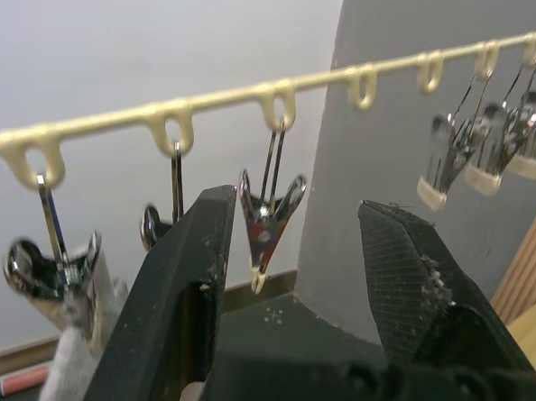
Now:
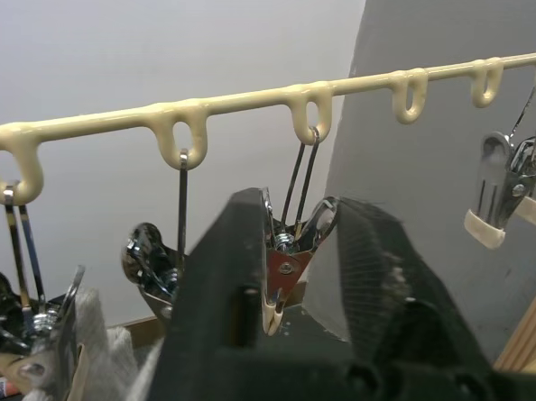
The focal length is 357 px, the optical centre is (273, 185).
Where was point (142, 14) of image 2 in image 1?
[123, 12]
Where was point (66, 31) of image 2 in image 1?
[47, 30]
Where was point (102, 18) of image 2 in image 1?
[83, 17]
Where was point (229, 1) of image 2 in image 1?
out of view
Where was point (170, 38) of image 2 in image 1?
[153, 35]
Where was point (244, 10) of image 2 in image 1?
[225, 6]
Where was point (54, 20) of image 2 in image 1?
[34, 19]
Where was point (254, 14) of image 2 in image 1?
[235, 10]
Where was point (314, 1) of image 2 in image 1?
out of view
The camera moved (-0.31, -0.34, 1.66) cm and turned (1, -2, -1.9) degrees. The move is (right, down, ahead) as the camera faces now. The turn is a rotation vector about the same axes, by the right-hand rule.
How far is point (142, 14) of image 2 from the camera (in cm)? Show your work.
Match in image 1: (123, 12)
Lens distortion: small
With the camera's turn undone = (123, 12) rotated by (-1, 2, 1.9) degrees = (144, 17)
Disparity in y = 17 - 14 = 3 px, too small to triangulate
Estimated depth: about 63.9 cm
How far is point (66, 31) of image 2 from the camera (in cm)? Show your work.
Match in image 1: (47, 30)
Lens distortion: small
With the camera's turn undone = (47, 30) rotated by (-1, 2, 1.9) degrees = (71, 33)
Disparity in x = 71 - 66 = 5 px, too small to triangulate
Estimated depth: about 59.9 cm
